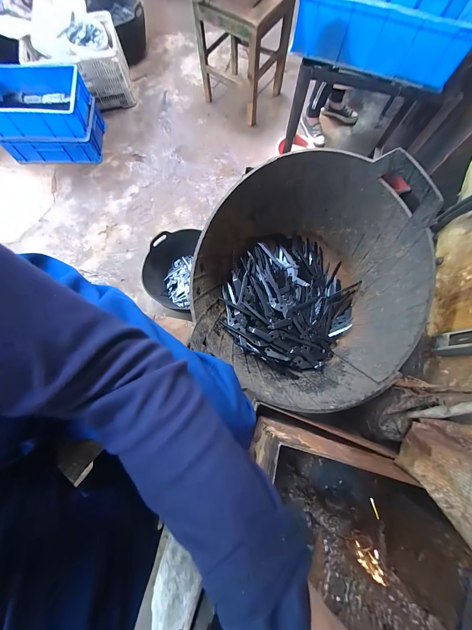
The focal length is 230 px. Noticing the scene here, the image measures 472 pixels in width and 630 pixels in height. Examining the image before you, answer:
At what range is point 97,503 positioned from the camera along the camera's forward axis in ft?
1.10

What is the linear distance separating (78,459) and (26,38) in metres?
2.52

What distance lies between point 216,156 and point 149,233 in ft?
2.42

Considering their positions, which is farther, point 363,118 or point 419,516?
point 363,118

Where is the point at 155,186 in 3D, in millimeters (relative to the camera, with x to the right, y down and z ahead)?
(-520, -834, 1476)

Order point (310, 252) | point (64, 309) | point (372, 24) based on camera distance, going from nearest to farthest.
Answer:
point (64, 309) < point (310, 252) < point (372, 24)

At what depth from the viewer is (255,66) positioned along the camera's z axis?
1320mm

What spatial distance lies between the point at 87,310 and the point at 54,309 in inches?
0.79

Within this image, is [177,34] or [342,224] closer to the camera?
[342,224]

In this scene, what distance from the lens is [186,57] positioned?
169.4cm

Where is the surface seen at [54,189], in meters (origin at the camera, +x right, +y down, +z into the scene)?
(-1.186, -0.822, 1.485)

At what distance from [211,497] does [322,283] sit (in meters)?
0.49

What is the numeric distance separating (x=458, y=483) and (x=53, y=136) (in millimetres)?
2164

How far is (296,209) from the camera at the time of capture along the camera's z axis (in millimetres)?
493

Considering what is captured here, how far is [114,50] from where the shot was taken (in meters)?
1.47

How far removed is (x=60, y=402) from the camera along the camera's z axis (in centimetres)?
14.2

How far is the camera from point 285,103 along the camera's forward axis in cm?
172.8

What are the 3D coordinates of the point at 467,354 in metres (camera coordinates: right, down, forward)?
(0.352, 0.060, 0.346)

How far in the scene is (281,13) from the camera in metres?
1.21

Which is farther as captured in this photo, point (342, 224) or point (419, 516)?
point (342, 224)

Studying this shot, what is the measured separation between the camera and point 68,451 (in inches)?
15.27

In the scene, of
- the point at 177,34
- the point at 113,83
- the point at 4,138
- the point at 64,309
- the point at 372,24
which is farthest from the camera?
the point at 177,34

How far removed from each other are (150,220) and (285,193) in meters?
1.16
